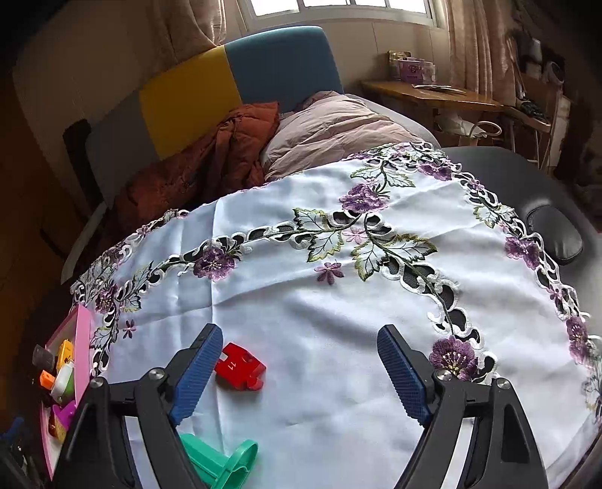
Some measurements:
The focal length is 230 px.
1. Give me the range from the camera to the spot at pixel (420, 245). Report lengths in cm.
22.9 centimetres
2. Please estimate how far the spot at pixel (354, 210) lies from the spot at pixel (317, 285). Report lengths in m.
0.117 metres
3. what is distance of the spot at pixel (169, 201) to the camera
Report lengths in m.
0.522 metres
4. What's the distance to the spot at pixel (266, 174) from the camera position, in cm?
53.1 centimetres
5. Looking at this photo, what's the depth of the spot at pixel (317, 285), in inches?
9.0 inches
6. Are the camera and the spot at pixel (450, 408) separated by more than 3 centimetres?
Yes
